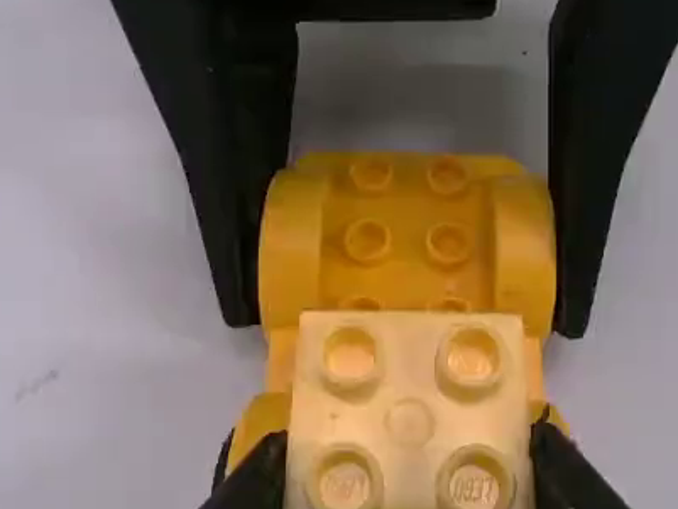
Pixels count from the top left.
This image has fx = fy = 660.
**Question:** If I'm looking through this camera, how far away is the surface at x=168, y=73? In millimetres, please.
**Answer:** 116

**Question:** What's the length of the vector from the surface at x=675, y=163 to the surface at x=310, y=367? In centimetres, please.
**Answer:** 12.0

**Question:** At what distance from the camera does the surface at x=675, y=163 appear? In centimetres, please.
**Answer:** 16.2

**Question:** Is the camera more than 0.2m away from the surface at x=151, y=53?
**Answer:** No

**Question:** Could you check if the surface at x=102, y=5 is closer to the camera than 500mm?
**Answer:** Yes

